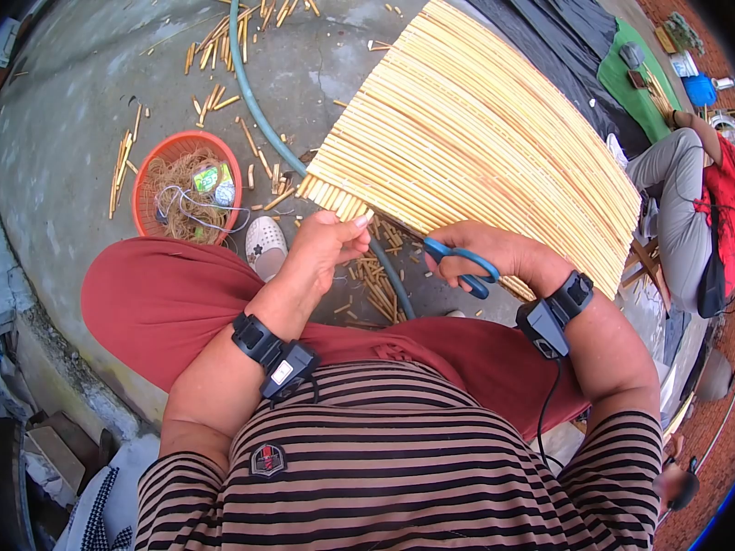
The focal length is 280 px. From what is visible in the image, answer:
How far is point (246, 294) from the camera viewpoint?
1.091 feet

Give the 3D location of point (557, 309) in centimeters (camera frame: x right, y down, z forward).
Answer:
(19.6, 3.4, 24.2)

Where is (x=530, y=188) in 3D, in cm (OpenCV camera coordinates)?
(24.5, -12.9, 35.7)

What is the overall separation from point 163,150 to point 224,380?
21.93 inches

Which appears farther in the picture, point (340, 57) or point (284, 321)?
point (340, 57)

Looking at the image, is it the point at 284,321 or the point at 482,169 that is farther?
the point at 482,169

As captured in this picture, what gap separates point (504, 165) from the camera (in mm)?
344

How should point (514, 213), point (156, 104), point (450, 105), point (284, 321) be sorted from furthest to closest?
point (156, 104) > point (514, 213) > point (450, 105) > point (284, 321)

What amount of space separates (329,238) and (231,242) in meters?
0.318

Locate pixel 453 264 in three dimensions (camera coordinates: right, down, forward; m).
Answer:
(0.089, -0.011, 0.285)

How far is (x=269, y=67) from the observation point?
528 millimetres

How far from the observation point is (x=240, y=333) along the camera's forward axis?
26.1cm

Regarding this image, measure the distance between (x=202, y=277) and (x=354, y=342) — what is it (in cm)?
19.3

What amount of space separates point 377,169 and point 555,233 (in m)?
0.296

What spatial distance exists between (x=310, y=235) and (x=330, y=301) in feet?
1.250

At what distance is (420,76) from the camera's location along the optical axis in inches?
11.97

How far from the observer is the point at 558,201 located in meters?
0.366

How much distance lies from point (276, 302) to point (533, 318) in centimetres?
25.3

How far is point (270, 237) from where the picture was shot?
565mm

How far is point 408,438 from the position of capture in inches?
7.61

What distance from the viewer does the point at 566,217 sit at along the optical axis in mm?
374

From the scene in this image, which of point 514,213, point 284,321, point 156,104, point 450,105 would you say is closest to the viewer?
point 284,321

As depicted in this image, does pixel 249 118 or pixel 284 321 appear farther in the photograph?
pixel 249 118
